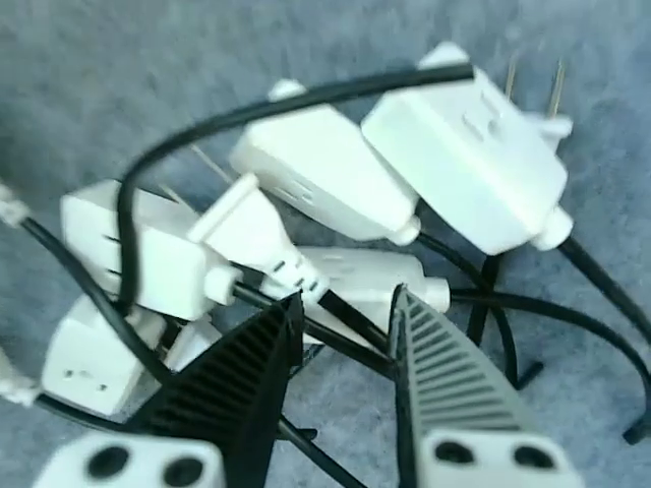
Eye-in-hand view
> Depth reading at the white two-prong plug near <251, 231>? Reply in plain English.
From the viewpoint of this photo, the white two-prong plug near <251, 231> is 15 cm away.
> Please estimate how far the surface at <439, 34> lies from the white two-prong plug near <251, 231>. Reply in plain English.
In the real scene, the surface at <439, 34> and the white two-prong plug near <251, 231> are separated by 9 cm, point to point.
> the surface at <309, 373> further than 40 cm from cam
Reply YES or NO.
NO.
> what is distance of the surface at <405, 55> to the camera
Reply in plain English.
The camera's distance to the surface at <405, 55> comes out to 15 cm.
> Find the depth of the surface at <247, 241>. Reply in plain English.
The z-distance from the camera to the surface at <247, 241> is 15 cm.
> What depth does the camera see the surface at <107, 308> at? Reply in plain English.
In camera coordinates, the surface at <107, 308> has a depth of 16 cm.
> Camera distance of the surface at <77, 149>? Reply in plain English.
Along the camera's viewing axis, the surface at <77, 149> is 17 cm out.
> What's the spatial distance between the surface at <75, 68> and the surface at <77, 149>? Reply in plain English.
The actual distance between the surface at <75, 68> and the surface at <77, 149> is close to 3 cm.
